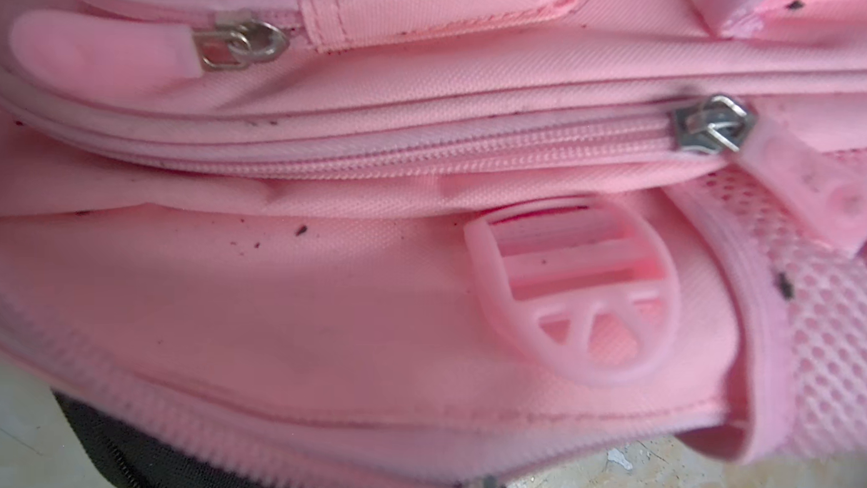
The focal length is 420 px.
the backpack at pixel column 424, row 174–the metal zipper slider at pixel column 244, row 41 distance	0.049m.
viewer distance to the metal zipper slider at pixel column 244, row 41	0.094m.
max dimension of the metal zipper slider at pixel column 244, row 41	0.019m.
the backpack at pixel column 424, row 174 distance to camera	0.096m.
